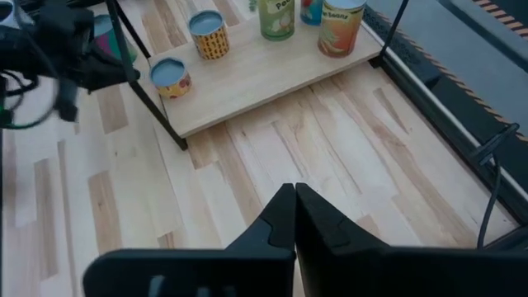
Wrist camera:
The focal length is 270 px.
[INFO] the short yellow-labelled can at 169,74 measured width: 0.058 metres
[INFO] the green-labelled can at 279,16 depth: 0.466 metres
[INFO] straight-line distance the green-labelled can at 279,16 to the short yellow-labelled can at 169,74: 0.215 metres
